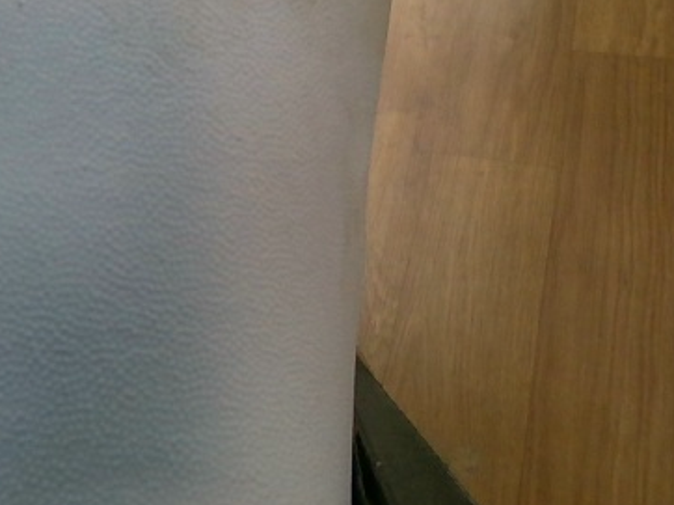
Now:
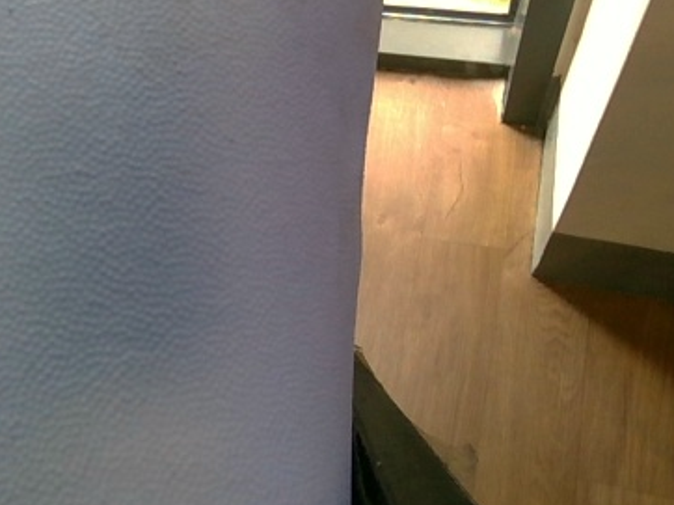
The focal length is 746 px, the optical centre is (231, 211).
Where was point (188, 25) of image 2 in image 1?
moved
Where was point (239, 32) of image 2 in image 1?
moved
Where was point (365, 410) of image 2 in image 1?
on the gripper
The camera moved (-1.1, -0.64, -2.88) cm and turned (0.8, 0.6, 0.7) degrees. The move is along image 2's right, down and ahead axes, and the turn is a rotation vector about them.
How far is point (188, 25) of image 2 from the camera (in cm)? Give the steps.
Same point in image 1: it moved, so can't triangulate
Depth by eye ≈ 6.2 cm
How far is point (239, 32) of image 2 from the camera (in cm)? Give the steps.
Same point in image 1: it moved, so can't triangulate
Depth by eye ≈ 6.3 cm
